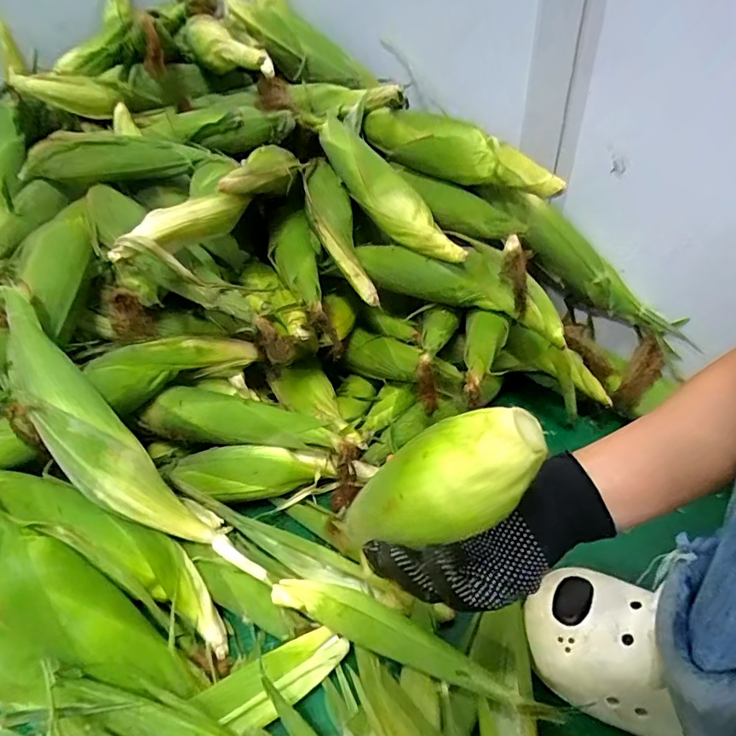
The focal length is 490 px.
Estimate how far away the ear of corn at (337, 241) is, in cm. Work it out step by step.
Endpoints: (323, 158), (366, 303)
True size ≈ 19.9 cm
Size in the image = √((366 - 323)² + (303 - 158)²) = 151 px
Distance = focal length × true size / size in the image = 490 × 19.9 / 151 = 64.6 cm
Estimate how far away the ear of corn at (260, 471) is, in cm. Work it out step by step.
Endpoints: (164, 474), (336, 474)
True size ≈ 20.5 cm
Size in the image = 336 - 164 = 172 px
Distance = focal length × true size / size in the image = 490 × 20.5 / 172 = 58.4 cm
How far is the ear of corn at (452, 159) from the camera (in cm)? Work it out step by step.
Endpoints: (363, 124), (565, 182)
True size ≈ 25.8 cm
Size in the image = √((565 - 363)² + (182 - 124)²) = 210 px
Distance = focal length × true size / size in the image = 490 × 25.8 / 210 = 60.2 cm
